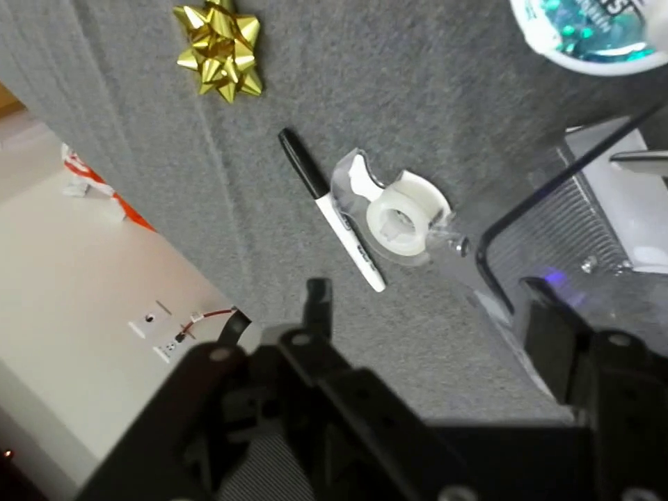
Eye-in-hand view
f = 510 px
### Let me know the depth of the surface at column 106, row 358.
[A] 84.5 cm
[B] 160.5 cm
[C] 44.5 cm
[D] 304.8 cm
[B]

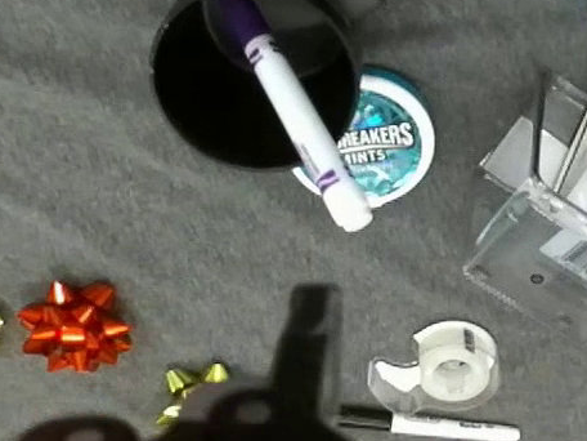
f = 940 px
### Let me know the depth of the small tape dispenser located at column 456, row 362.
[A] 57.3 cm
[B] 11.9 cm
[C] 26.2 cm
[A]

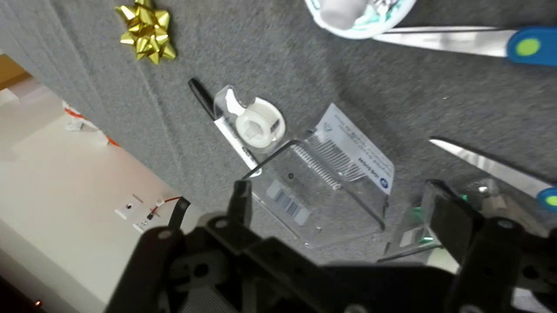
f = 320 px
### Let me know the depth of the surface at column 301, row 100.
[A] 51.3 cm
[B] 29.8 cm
[B]

